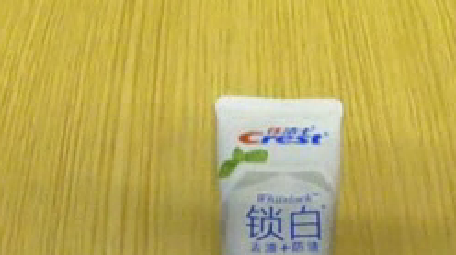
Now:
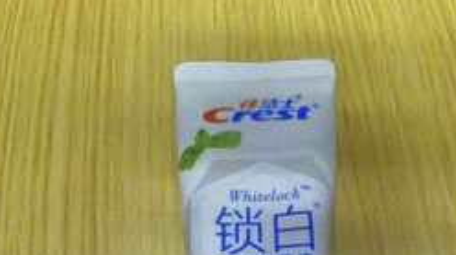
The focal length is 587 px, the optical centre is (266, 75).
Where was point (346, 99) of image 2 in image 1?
[350, 131]
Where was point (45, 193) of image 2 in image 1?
[107, 194]
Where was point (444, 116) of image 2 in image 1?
[426, 148]
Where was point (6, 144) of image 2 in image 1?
[76, 153]
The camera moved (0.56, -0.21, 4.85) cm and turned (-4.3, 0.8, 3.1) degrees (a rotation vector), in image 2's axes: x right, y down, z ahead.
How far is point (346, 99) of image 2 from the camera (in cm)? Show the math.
In image 1: (350, 131)
Lens distortion: too large to triangulate
Estimated depth ≈ 17.8 cm
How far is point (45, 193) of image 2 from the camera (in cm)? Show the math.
In image 1: (107, 194)
Lens distortion: too large to triangulate
Estimated depth ≈ 15.9 cm
